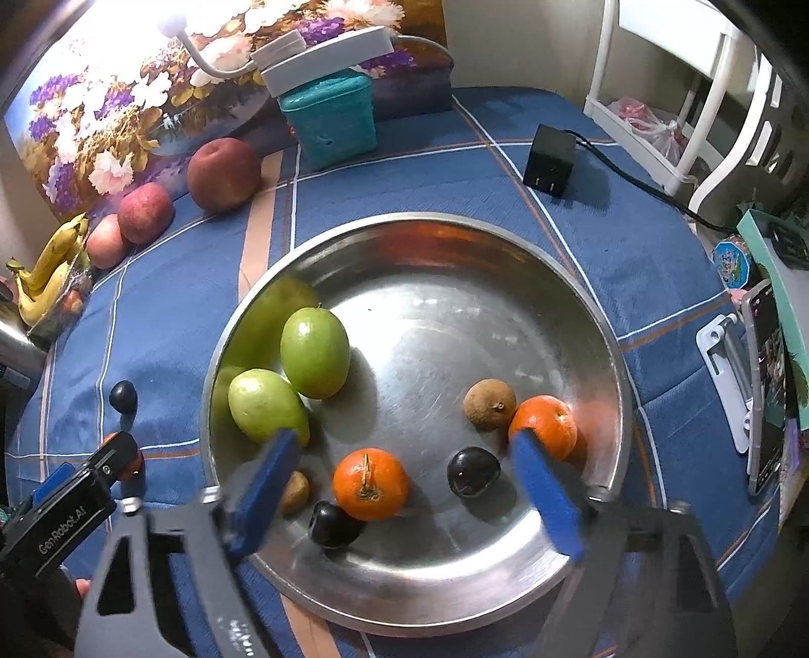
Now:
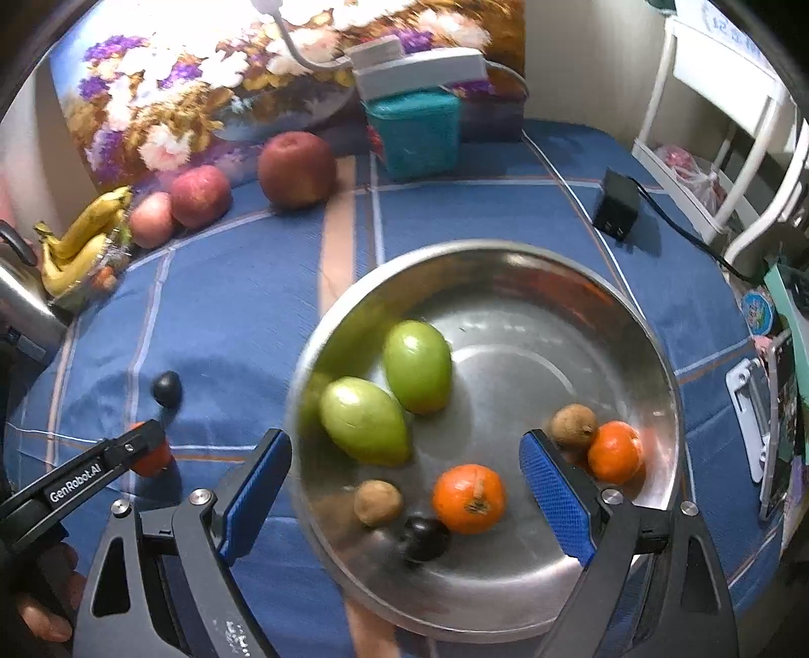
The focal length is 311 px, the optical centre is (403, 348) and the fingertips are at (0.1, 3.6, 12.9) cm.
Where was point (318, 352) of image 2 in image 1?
[224, 348]
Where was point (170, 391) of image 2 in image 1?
[125, 398]
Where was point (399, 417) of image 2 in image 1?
[295, 404]
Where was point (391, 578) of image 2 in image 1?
[307, 567]
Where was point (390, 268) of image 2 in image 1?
[289, 257]
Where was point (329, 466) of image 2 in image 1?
[245, 455]
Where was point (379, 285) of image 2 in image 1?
[276, 276]
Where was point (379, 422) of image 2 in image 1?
[273, 409]
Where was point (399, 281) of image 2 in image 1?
[299, 269]
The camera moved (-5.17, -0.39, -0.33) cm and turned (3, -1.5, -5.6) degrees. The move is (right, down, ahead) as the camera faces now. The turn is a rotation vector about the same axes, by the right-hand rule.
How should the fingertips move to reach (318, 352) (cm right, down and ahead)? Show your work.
Match in image 1: (224, 348)
Lens distortion: too large to triangulate
Depth by eye ≈ 16.3 cm
Right of the camera = (x - centre x) · depth / focal length = (318 - 403) · 16.3 / 311 = -4.5 cm
Down from the camera = (y - centre y) · depth / focal length = (352 - 348) · 16.3 / 311 = 0.2 cm
Offset = (right, down, depth) - fingertips = (-4.5, 0.2, 16.3) - (0.1, 3.6, 12.9) = (-4.6, -3.4, 3.4) cm
Is that point where the fingertips would close? no
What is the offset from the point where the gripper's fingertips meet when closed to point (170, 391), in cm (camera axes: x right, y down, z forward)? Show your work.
Match in image 1: (125, 398)
Lens distortion: too large to triangulate
Depth by eye ≈ 17.7 cm
Right of the camera ≈ -16.9 cm
Down from the camera ≈ 3.1 cm
Offset = (right, down, depth) - fingertips = (-16.9, 3.1, 17.7) - (0.1, 3.6, 12.9) = (-17.0, -0.5, 4.8) cm
Is that point where the fingertips would close? no
